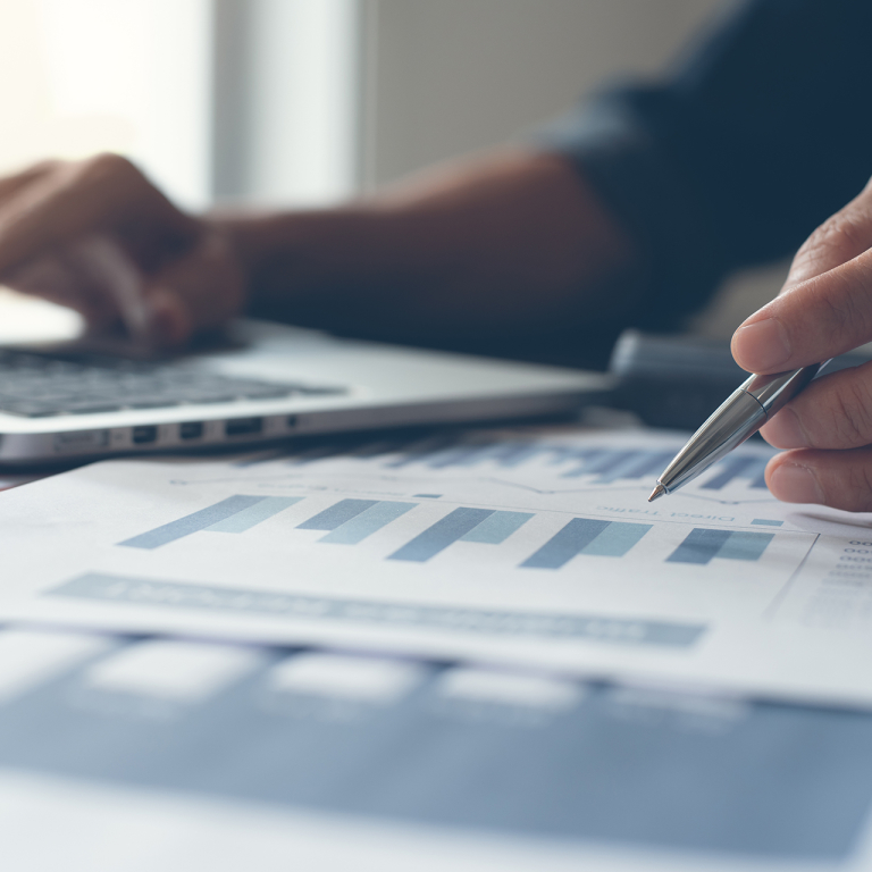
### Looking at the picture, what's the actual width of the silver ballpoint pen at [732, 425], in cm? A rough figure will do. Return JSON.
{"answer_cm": 1}

